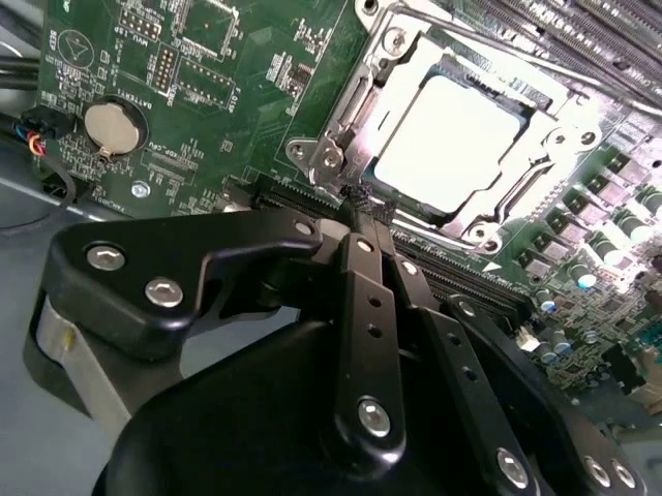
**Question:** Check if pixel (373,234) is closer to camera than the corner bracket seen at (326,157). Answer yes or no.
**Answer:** yes

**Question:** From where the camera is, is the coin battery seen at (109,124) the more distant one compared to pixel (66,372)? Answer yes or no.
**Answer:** yes

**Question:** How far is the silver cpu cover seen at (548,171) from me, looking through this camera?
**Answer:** 0.156 meters

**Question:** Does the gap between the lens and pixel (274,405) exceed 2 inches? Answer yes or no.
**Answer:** yes

